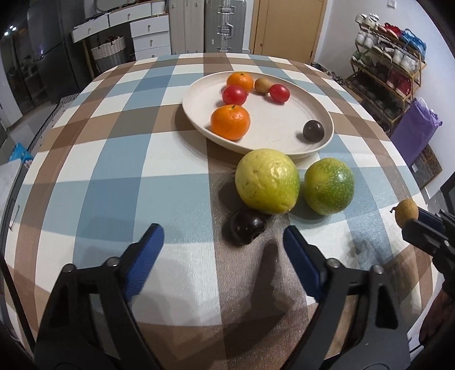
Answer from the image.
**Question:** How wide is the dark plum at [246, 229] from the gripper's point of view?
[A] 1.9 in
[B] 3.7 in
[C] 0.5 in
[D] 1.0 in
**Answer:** D

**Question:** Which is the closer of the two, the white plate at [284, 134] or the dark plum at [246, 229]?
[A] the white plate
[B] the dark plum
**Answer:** B

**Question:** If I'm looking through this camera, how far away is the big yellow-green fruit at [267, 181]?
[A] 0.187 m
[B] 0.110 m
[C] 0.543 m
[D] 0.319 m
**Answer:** B

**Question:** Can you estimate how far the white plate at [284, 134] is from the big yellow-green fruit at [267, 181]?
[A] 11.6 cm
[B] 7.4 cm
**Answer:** A

